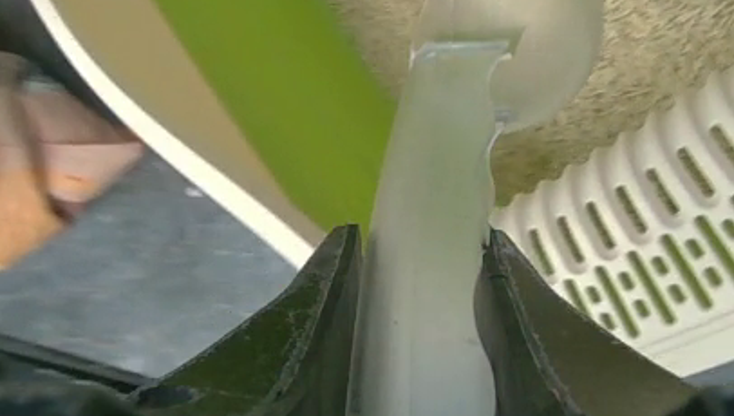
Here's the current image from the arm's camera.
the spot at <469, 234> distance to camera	6 inches
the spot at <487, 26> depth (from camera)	7 inches
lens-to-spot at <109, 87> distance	11 inches
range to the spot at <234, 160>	11 inches
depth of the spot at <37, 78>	20 inches
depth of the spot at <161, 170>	20 inches
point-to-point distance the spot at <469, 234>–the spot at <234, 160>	6 inches
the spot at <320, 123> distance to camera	13 inches
